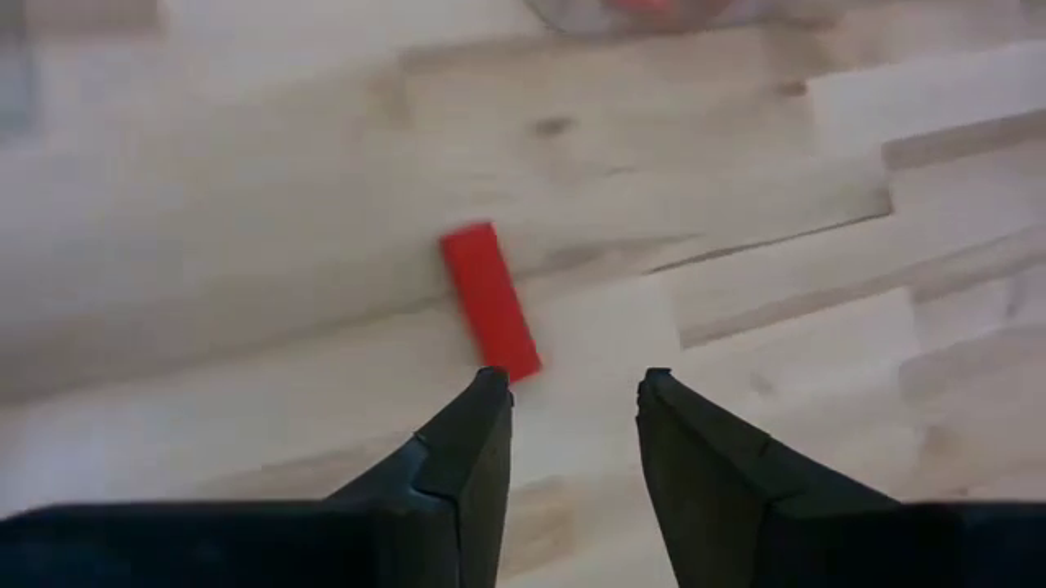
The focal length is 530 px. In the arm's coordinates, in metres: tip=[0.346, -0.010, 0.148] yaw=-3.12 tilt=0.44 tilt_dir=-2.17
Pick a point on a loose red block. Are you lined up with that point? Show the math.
Loose red block: pixel (489, 301)
Where the gripper would land: (467, 340)
Error right in the image ≈ 0.008 m
Error up in the image ≈ 0.019 m
Image right, in the arm's axes = (cos(yaw), sin(yaw)) = (cos(-3.12), sin(-3.12)) = (-1.000, -0.022)
Image up, in the arm's axes = (-sin(yaw), cos(yaw)) = (0.022, -1.000)
Move = error right * image right + error up * image up = 0.008 * (-1.000, -0.022) + 0.019 * (0.022, -1.000) = (-0.008, -0.019) m
New position = tip + move = (0.346, -0.010) + (-0.008, -0.019) = (0.338, -0.029) m
Length of the move = sqrt((-0.008)^2 + (-0.019)^2) = 0.021 m
Lined up (within 0.02 m)? 0.021 >= 0.02, so no
